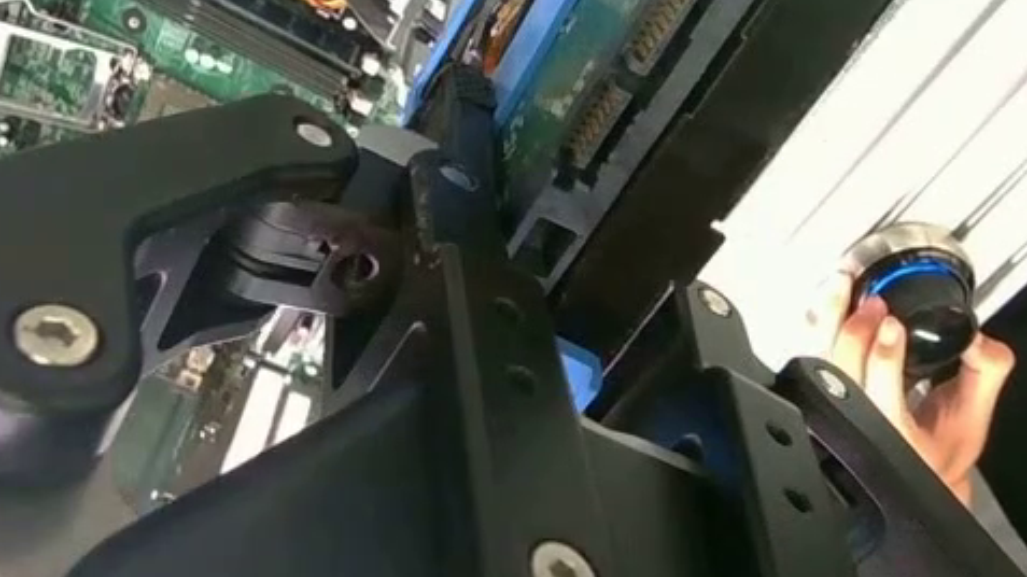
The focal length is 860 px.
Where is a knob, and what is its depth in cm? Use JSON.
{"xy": [916, 265], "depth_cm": 45.0}
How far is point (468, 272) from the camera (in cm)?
9.3
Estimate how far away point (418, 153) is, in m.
0.119
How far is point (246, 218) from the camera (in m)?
0.098
